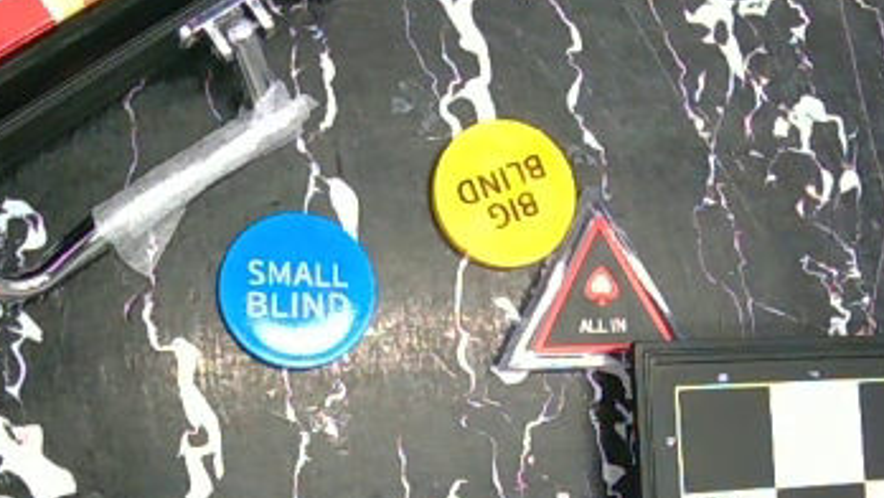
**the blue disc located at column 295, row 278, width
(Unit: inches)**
1.9in

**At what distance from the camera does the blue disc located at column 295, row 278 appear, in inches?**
12.5in

